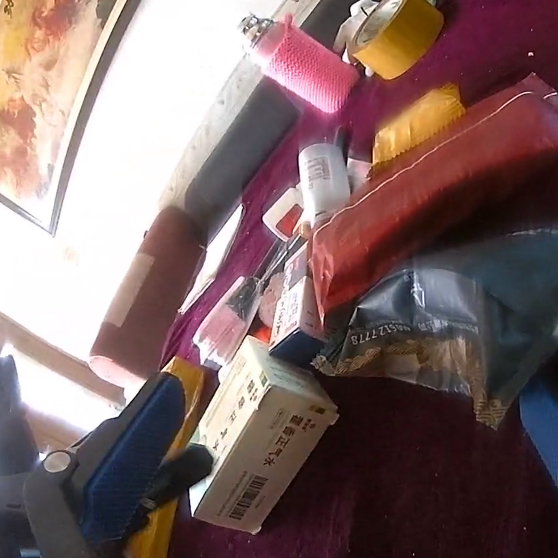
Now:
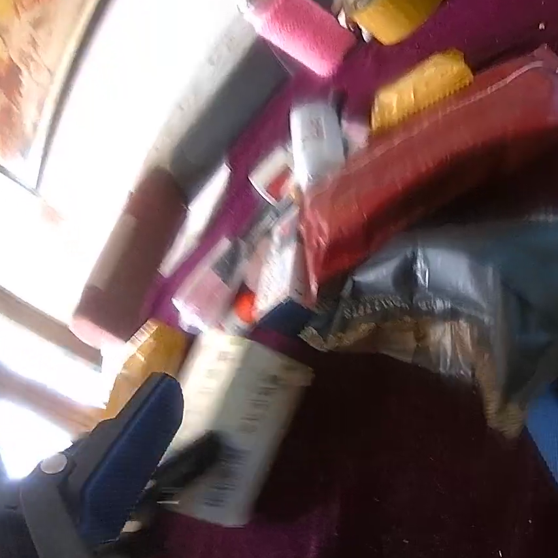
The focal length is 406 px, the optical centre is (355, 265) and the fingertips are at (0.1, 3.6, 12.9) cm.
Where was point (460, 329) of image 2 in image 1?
[457, 346]
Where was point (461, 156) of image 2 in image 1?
[454, 187]
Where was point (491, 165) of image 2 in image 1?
[484, 193]
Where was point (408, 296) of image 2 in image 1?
[408, 318]
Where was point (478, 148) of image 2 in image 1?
[470, 178]
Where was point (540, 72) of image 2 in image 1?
[528, 101]
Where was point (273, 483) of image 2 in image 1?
[289, 504]
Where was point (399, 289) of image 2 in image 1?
[400, 313]
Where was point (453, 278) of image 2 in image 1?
[445, 295]
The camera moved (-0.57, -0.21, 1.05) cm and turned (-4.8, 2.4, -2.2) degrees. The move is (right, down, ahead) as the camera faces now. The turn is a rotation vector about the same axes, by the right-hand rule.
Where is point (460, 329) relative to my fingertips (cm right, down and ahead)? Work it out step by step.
Same point in image 1: (457, 346)
Lens distortion: small
Corrected for the turn = (457, 346) rotated by (4.8, -2.4, 2.2) degrees = (435, 314)
Parallax in x = 435 - 460 = -25 px
Pixels from centre = 435 - 355 = 80 px
Depth = (focal length × move right - pixels from centre × move ahead) / parallax = (406 × (-0.57) - 80 × 1.05) / (-25) = (-231.42 - 84) / (-25) = -315.42 / (-25) = 12.6 cm
Right of the camera = (x - centre x) × depth / focal length = (460 - 355) × 12.6 / 406 = 3.3 cm
Down from the camera = (y - centre y) × depth / focal length = (329 - 265) × 12.6 / 406 = 2.0 cm
From the fingertips = (right, down, depth) - fingertips = (3.3, 2.0, 12.6) - (0.1, 3.6, 12.9) = (3.2, -1.6, -0.3) cm
Is that point where the fingertips would close? maybe
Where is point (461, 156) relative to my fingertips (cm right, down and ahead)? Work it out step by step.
Same point in image 1: (454, 187)
Lens distortion: small
Corrected for the turn = (454, 187) rotated by (4.8, -2.4, 2.2) degrees = (441, 156)
Parallax in x = 441 - 461 = -20 px
Pixels from centre = 441 - 355 = 86 px
Depth = (focal length × move right - pixels from centre × move ahead) / parallax = (406 × (-0.57) - 86 × 1.05) / (-20) = (-231.42 - 90.3) / (-20) = -321.72 / (-20) = 16.1 cm
Right of the camera ≈ 4.4 cm
Down from the camera ≈ -4.5 cm
From the fingertips = (right, down, depth) - fingertips = (4.4, -4.5, 16.1) - (0.1, 3.6, 12.9) = (4.3, -8.1, 3.2) cm
Is that point where the fingertips would close? no
